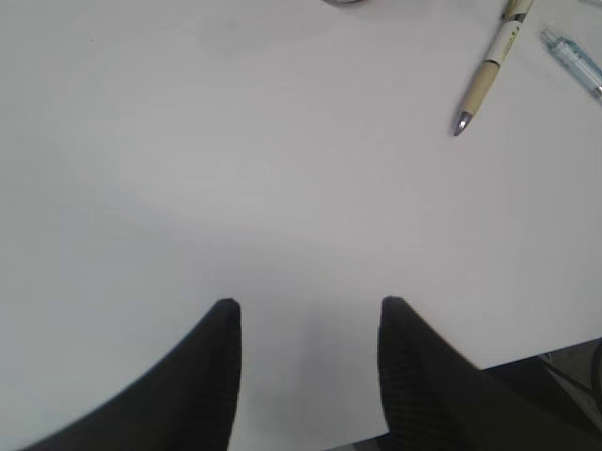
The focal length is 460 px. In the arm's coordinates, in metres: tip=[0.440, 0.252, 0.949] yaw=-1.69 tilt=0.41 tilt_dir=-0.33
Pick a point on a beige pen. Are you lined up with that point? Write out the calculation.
Beige pen: at (482, 85)
Where the gripper would land: (280, 267)
Offset right in the picture ≈ 0.132 m
Offset up in the picture ≈ 0.122 m
Picture right, in the arm's axes = (cos(yaw), sin(yaw)) = (cos(-1.69), sin(-1.69)) = (-0.119, -0.993)
Picture up, in the arm's axes = (-sin(yaw), cos(yaw)) = (0.993, -0.119)
Move = offset right × picture right + offset up × picture up = 0.132 × (-0.119, -0.993) + 0.122 × (0.993, -0.119) = (0.105, -0.146) m
Target = tip + move = (0.440, 0.252) + (0.105, -0.146) = (0.545, 0.106) m
Distance to move = √(0.105² + (-0.146)²) = 0.180 m
Lined up (within 0.02 m)? 0.180 ≥ 0.02, so no
